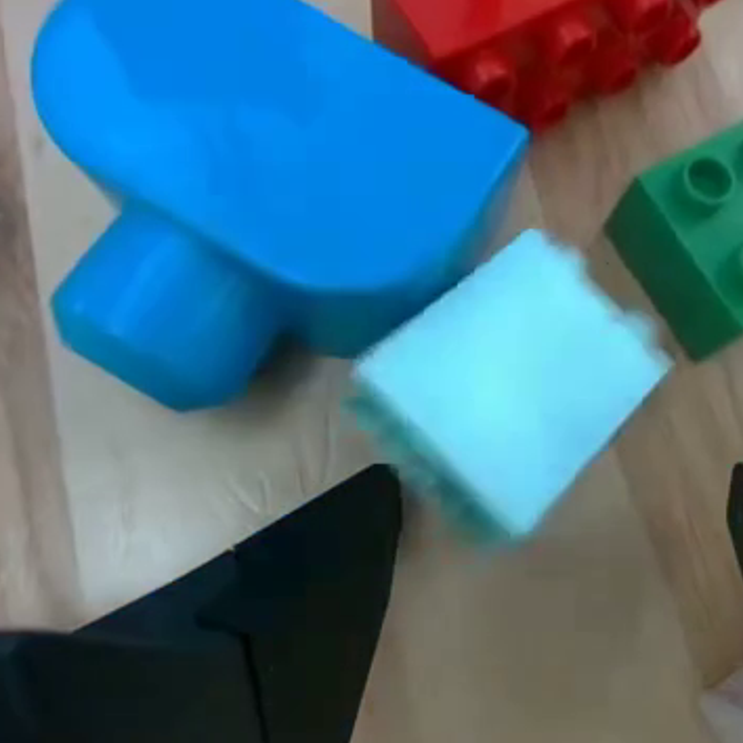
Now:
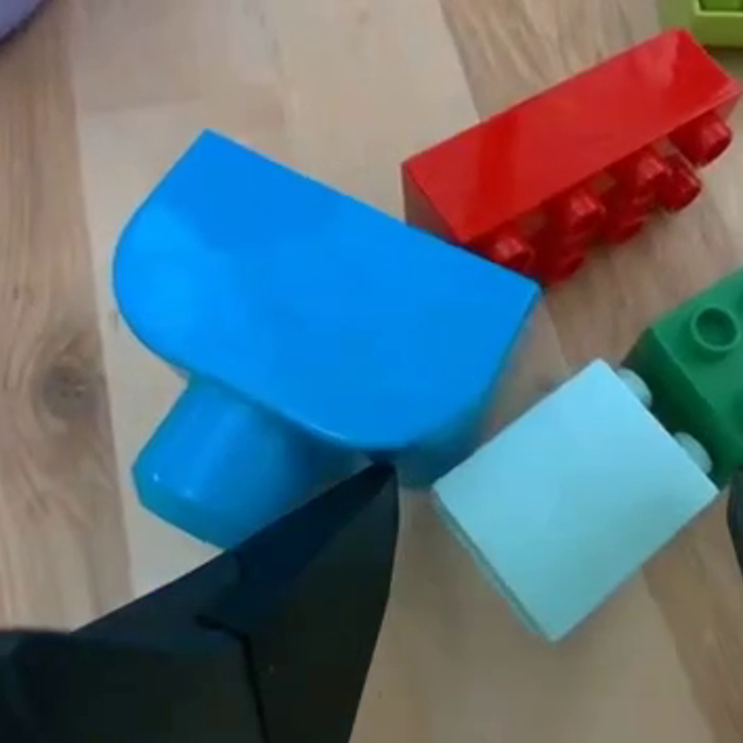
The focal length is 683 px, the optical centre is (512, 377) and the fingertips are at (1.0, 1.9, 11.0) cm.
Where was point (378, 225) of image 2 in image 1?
[342, 42]
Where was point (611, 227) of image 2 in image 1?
[601, 75]
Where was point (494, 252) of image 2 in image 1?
[471, 78]
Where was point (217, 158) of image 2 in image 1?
out of view
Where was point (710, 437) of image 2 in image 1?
[694, 298]
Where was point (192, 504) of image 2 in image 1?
[123, 347]
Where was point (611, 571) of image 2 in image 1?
[575, 453]
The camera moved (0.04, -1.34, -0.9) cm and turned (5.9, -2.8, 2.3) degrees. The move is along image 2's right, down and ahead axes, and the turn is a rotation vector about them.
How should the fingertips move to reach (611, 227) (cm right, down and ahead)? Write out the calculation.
In image 1: (601, 75)
Lens distortion: small
With the camera's turn undone = (601, 75) rotated by (-5.9, 2.8, -2.3) degrees = (621, 150)
Parallax in y = 150 - 227 = -77 px
Pixels from centre = 150 - 377 = -227 px
Depth = (focal length * move down - pixels from centre * move ahead) / parallax = (683 * (-1.34) - (-227) * (-0.9)) / (-77) = (-915.22 - 204.3) / (-77) = -1119.52 / (-77) = 14.5 cm
Right of the camera = (x - centre x) * depth / focal length = (611 - 512) * 14.5 / 683 = 2.1 cm
Down from the camera = (y - centre y) * depth / focal length = (227 - 377) * 14.5 / 683 = -3.2 cm
From the fingertips = (right, down, depth) - fingertips = (2.1, -3.2, 14.5) - (1.0, 1.9, 11.0) = (1.1, -5.1, 3.5) cm
Between the fingers? no
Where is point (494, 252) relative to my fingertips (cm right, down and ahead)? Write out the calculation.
In image 1: (471, 78)
Lens distortion: small
With the camera's turn undone = (471, 78) rotated by (-5.9, 2.8, -2.3) degrees = (495, 160)
Parallax in y = 160 - 252 = -92 px
Pixels from centre = 160 - 377 = -217 px
Depth = (focal length * move down - pixels from centre * move ahead) / parallax = (683 * (-1.34) - (-217) * (-0.9)) / (-92) = (-915.22 - 195.3) / (-92) = -1110.52 / (-92) = 12.1 cm
Right of the camera = (x - centre x) * depth / focal length = (494 - 512) * 12.1 / 683 = -0.3 cm
Down from the camera = (y - centre y) * depth / focal length = (252 - 377) * 12.1 / 683 = -2.2 cm
From the fingertips = (right, down, depth) - fingertips = (-0.3, -2.2, 12.1) - (1.0, 1.9, 11.0) = (-1.3, -4.1, 1.1) cm
Between the fingers? no
